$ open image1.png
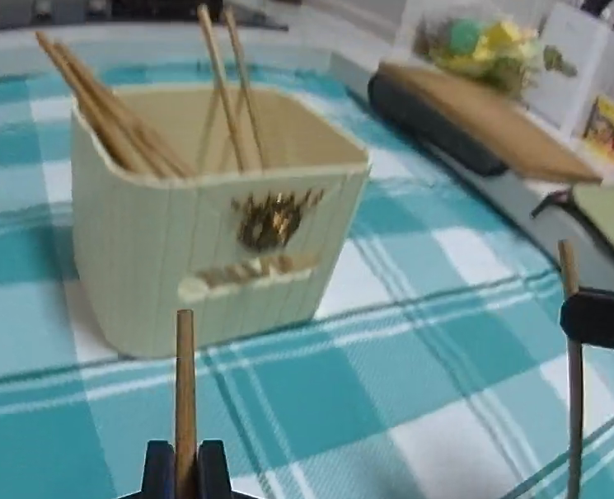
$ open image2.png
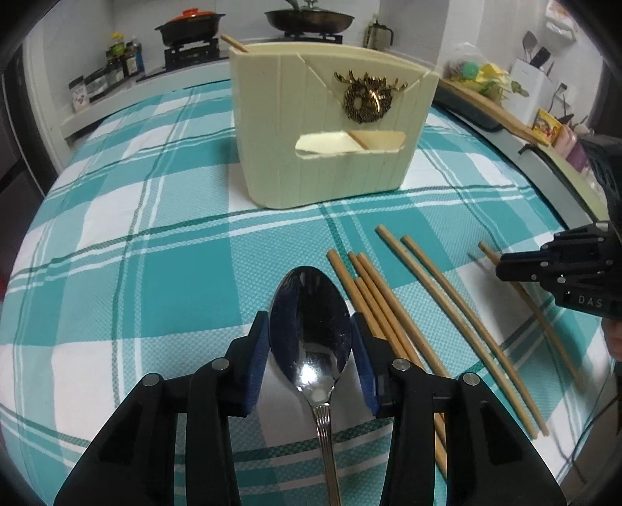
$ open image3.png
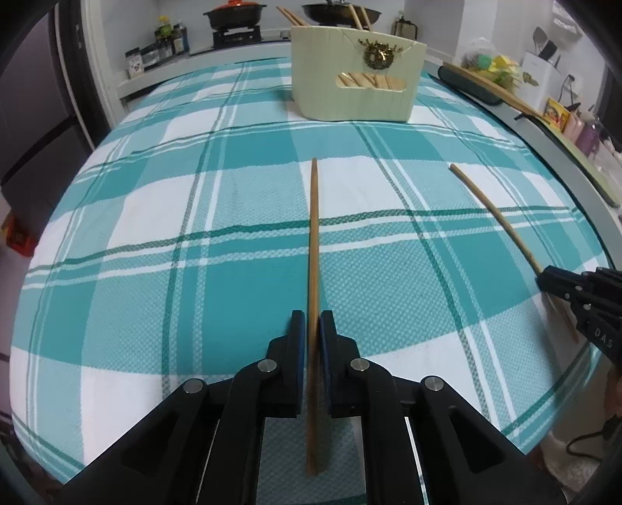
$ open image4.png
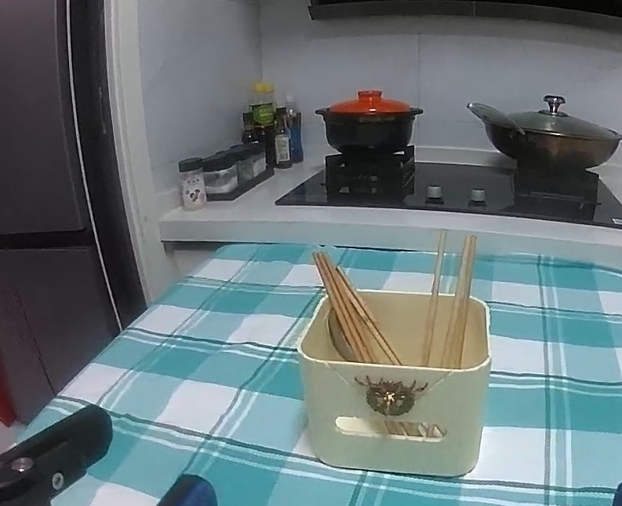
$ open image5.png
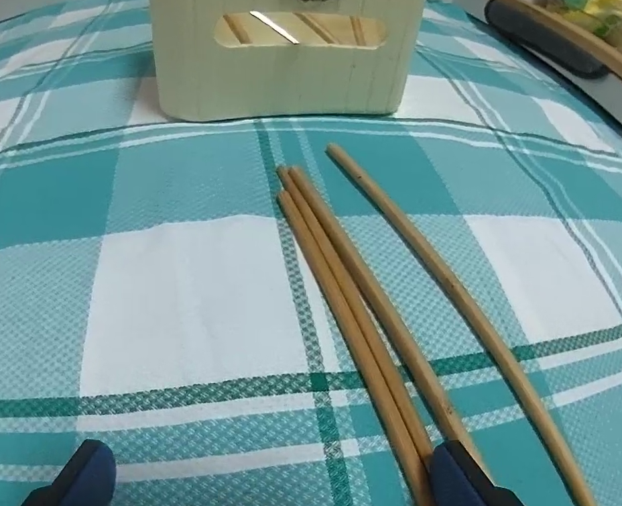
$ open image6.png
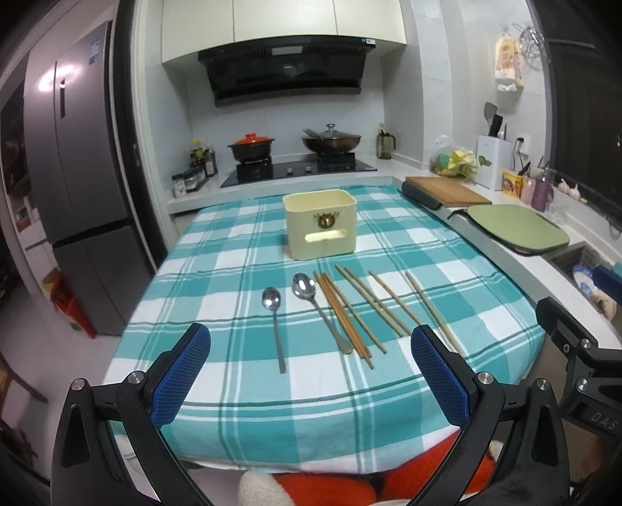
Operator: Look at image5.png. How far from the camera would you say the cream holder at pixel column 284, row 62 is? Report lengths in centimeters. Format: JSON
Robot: {"value_cm": 21.5}
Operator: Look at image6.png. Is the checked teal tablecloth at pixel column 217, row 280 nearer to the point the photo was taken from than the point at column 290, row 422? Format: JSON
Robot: {"value": false}
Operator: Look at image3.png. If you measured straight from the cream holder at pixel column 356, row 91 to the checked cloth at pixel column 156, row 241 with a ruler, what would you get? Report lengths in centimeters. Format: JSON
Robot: {"value_cm": 26.4}
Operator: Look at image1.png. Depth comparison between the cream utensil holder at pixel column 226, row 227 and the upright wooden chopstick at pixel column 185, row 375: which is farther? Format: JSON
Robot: {"value": "cream utensil holder"}
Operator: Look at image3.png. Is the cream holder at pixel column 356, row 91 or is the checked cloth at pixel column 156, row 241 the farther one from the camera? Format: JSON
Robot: {"value": "cream holder"}
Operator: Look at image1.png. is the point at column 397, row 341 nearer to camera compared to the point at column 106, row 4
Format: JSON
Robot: {"value": true}
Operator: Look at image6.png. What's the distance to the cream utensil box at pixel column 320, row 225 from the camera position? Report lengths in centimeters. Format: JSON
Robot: {"value_cm": 51.9}
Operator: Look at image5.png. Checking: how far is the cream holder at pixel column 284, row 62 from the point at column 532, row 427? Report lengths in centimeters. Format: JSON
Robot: {"value_cm": 21.1}
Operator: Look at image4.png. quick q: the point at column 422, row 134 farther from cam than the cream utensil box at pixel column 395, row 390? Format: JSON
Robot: {"value": true}
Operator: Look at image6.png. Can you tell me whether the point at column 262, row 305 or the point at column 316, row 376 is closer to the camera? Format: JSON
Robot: {"value": "point at column 316, row 376"}
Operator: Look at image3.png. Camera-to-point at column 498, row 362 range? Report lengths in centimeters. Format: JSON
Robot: {"value_cm": 10.6}
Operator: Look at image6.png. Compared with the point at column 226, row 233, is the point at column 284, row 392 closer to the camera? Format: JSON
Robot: {"value": true}
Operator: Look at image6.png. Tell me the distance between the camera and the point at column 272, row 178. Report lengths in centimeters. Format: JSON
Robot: {"value_cm": 105.0}
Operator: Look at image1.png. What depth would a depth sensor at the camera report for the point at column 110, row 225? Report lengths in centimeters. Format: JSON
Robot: {"value_cm": 24.2}
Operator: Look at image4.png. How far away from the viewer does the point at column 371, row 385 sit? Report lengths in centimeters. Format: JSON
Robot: {"value_cm": 36.8}
